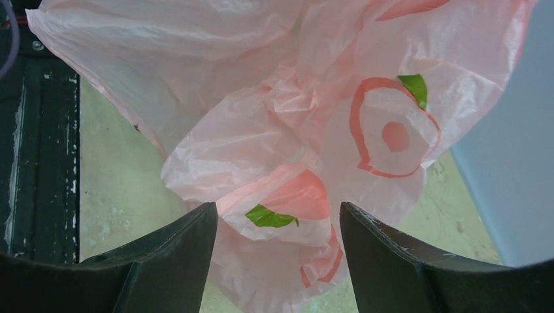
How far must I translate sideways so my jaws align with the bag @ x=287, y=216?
right by 0.5 cm
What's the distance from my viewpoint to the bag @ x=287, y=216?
16.5 cm
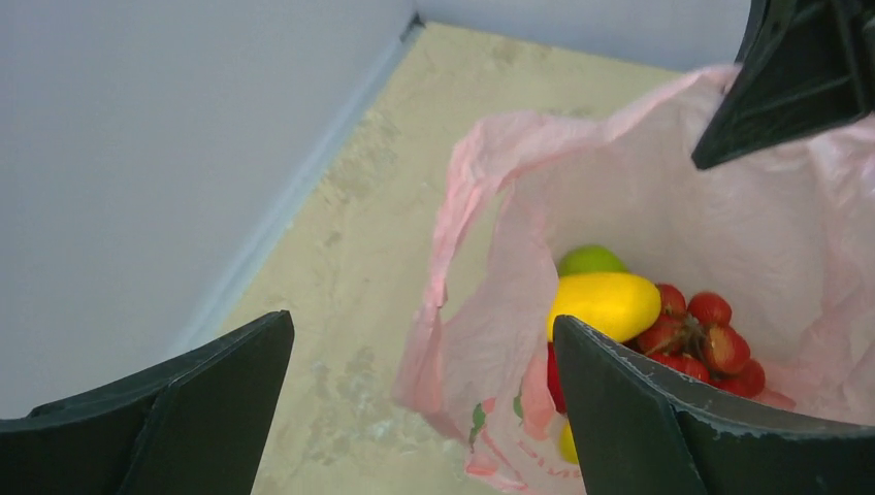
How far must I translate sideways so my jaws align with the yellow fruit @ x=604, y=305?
right by 14.1 cm
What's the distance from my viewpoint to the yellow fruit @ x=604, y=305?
36.7 cm
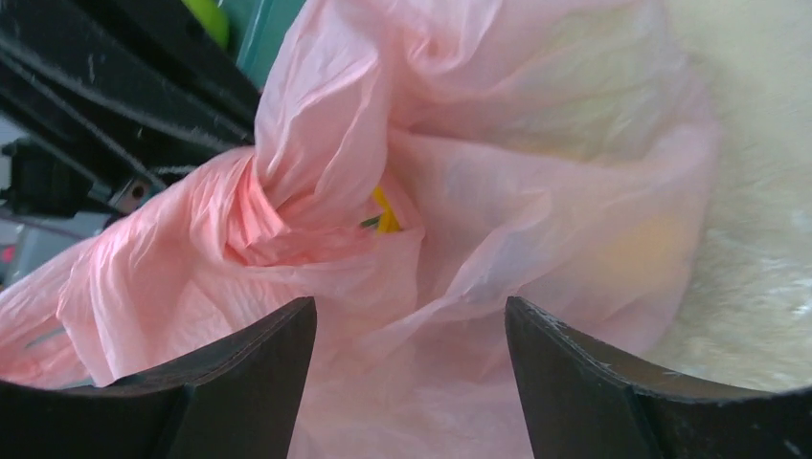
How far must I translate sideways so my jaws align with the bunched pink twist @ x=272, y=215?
left by 4.2 cm
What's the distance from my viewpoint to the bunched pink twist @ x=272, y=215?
12.9 cm
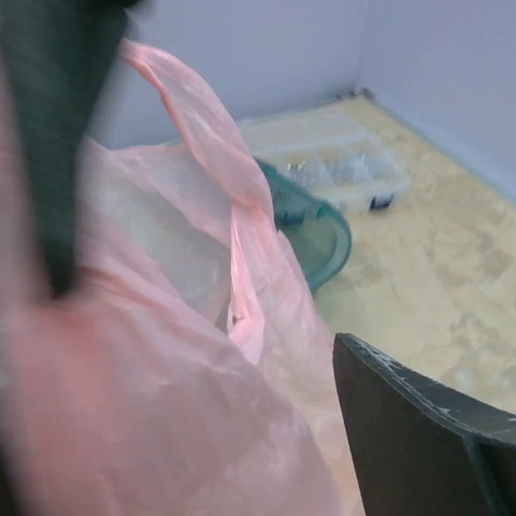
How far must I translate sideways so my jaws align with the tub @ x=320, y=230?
right by 9.9 cm
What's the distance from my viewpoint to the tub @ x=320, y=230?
50.8 cm
